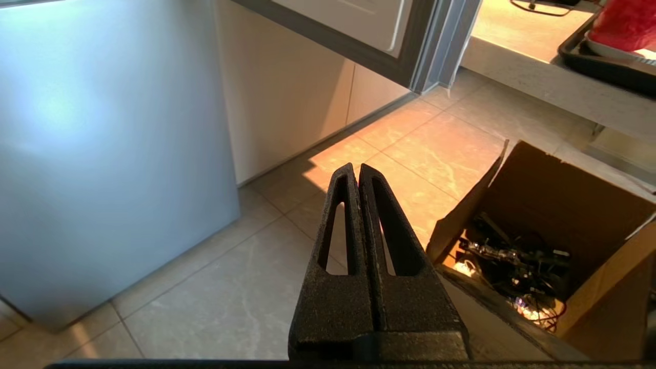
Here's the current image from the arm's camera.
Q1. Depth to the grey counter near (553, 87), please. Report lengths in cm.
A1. Approximately 37.3 cm.

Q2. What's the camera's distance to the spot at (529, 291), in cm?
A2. 106.8 cm.

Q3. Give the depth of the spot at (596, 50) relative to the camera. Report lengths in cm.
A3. Maybe 39.4 cm.

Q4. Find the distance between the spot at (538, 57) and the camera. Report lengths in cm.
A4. It's roughly 37.5 cm from the lens.

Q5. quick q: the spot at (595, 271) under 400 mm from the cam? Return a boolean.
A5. false

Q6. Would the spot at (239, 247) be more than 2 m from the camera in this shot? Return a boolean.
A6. false

